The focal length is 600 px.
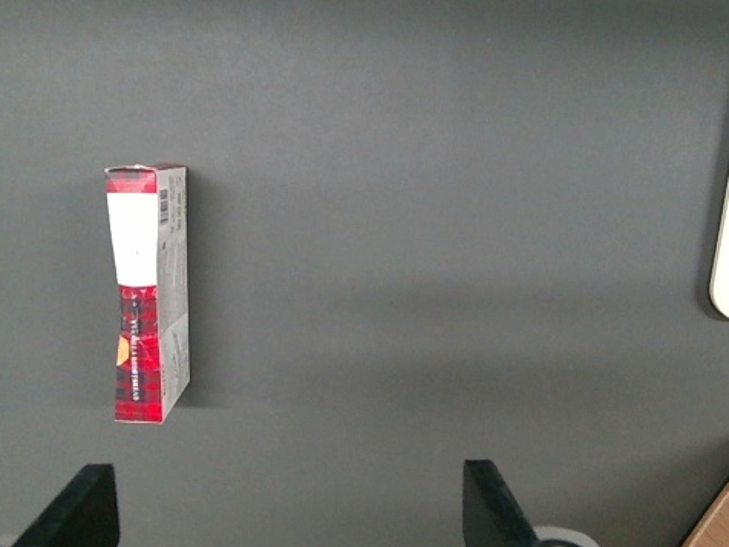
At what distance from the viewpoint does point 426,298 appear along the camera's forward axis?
0.562 meters

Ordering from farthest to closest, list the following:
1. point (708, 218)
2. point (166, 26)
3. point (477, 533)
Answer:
1. point (708, 218)
2. point (166, 26)
3. point (477, 533)

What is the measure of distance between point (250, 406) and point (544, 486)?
0.308 meters

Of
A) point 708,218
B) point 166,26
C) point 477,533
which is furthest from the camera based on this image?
point 708,218

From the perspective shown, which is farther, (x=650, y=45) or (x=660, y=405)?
(x=660, y=405)

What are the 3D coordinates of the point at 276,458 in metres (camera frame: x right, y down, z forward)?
(-0.088, 0.184, 0.584)

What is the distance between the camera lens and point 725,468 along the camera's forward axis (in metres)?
0.617

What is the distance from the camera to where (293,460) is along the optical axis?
0.586 m

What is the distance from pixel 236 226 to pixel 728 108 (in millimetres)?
451

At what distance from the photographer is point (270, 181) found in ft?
1.745

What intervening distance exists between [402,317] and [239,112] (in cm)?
23.8

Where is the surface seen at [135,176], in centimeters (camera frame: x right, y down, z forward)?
(-16.8, -7.1, 42.5)

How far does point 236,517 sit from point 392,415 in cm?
19.2

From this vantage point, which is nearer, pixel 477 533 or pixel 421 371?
pixel 477 533

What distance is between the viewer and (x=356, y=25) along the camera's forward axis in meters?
0.510

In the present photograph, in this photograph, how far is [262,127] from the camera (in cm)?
52.2

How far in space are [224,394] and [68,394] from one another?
152mm

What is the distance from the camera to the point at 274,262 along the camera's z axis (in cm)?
54.7

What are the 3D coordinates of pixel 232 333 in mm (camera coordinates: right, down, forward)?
(-126, 57, 559)

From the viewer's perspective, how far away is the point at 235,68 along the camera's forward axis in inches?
20.10

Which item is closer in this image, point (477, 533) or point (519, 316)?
point (477, 533)

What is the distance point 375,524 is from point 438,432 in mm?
118

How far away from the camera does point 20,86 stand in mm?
500
